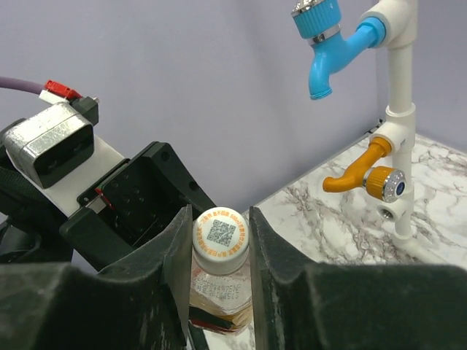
(1) Which way would you flick the orange tap, right or left from the camera's view, to widen its gap to the bottle at column 221, row 304? Return JSON.
Solution: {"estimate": "right"}
(2) If the orange tap were moved to exactly where the white cap at column 221, row 233 is, would it look smaller in the photo? Return JSON.
Solution: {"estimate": "no"}
(3) If this photo were rotated 90 degrees clockwise, would the white cap at column 221, row 233 be below or above the orange tap? Return JSON.
Solution: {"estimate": "above"}
(4) If the only one of the orange tap and the bottle at column 221, row 304 left unmoved is the one nearest the lens, is the orange tap left unmoved? Return JSON.
Solution: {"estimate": "no"}
